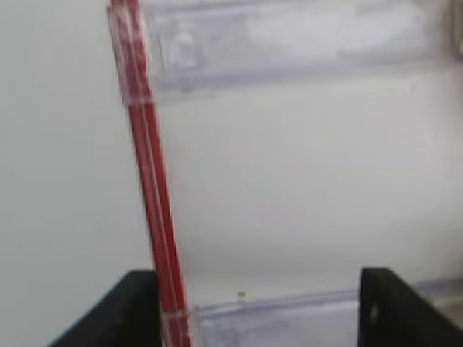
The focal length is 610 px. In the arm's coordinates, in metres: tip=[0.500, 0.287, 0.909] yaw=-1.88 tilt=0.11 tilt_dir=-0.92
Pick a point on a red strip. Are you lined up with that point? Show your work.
Red strip: at (131, 55)
Where the gripper would land: (235, 143)
Offset right in the picture ≈ -0.041 m
Offset up in the picture ≈ 0.036 m
Picture right, in the arm's axes = (cos(yaw), sin(yaw)) = (cos(-1.88), sin(-1.88)) = (-0.304, -0.953)
Picture up, in the arm's axes = (-sin(yaw), cos(yaw)) = (0.953, -0.304)
Move = offset right × picture right + offset up × picture up = -0.041 × (-0.304, -0.953) + 0.036 × (0.953, -0.304) = (0.047, 0.028) m
New position = tip + move = (0.500, 0.287) + (0.047, 0.028) = (0.547, 0.315) m
Distance to move = √(0.047² + 0.028²) = 0.055 m
Lined up (within 0.02 m)? 0.055 ≥ 0.02, so no
